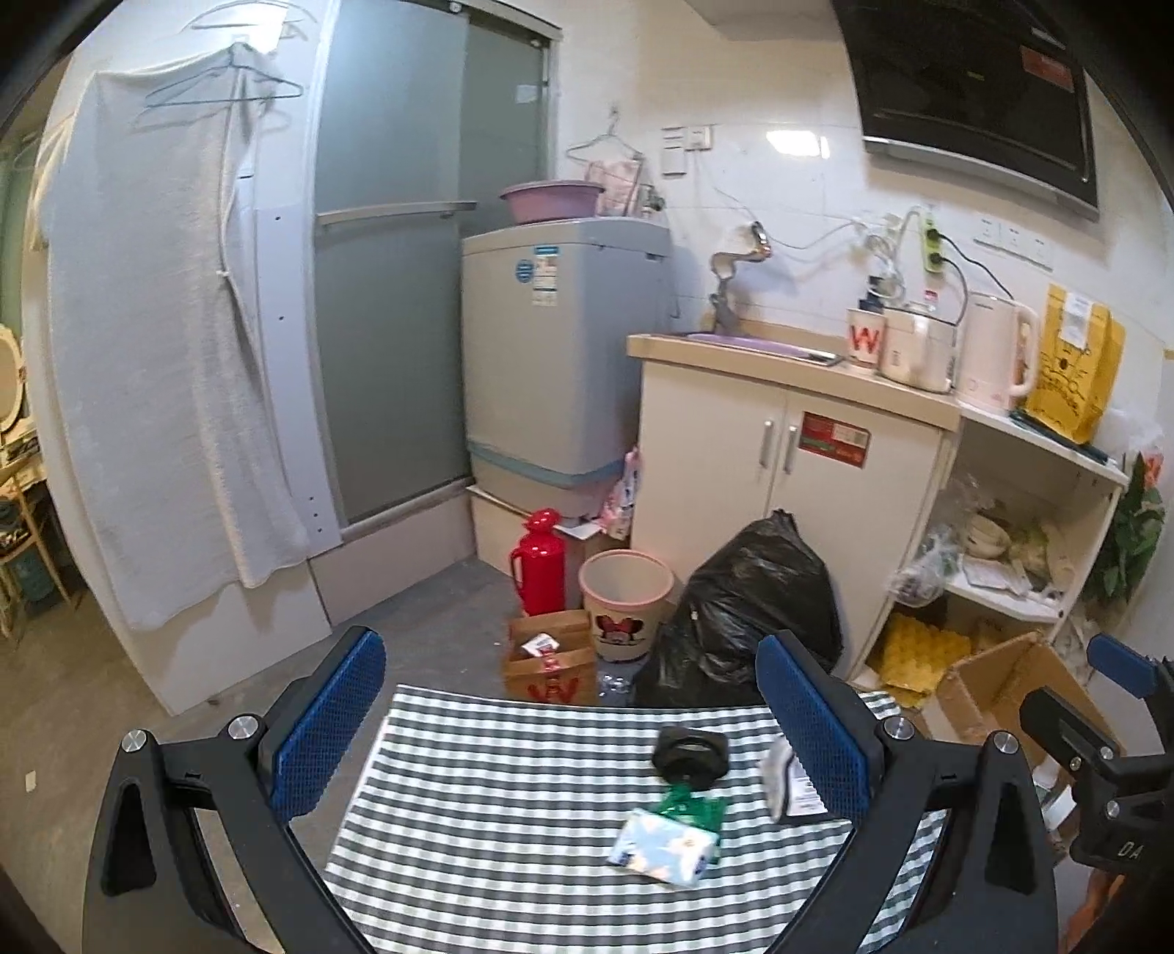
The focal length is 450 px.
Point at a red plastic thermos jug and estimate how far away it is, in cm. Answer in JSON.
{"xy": [540, 558], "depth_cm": 112.0}
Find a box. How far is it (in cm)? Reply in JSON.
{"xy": [560, 677], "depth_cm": 86.6}
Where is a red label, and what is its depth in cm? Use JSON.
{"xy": [841, 442], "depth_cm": 77.3}
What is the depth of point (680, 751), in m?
0.352
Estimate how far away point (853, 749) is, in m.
0.061
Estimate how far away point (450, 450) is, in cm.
140.9
